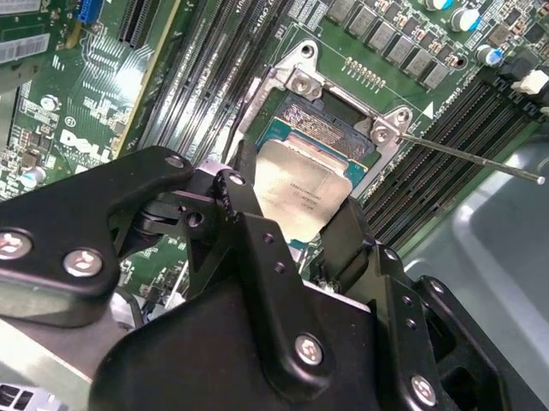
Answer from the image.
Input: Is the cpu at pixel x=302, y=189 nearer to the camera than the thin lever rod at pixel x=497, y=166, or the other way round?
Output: the thin lever rod
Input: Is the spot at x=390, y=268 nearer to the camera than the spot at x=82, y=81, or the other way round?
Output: the spot at x=390, y=268
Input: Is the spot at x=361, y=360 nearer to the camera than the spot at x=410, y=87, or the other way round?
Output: the spot at x=361, y=360
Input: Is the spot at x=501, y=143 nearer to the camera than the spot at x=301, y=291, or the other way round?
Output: the spot at x=301, y=291
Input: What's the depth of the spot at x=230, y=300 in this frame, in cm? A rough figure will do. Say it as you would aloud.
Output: seven centimetres
